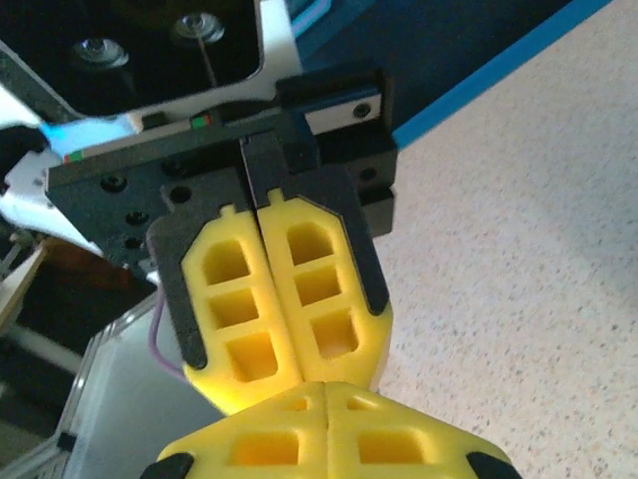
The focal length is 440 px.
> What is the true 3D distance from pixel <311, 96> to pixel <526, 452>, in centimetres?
I'd say 29.4 cm.
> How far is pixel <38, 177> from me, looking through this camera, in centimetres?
That's 38.1 cm.
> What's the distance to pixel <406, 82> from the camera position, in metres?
Close to 0.670 m.
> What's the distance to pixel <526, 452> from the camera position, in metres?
Roughly 0.301 m.
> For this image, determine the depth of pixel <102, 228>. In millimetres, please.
The camera is 126 mm from pixel <102, 228>.
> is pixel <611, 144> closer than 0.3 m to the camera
No
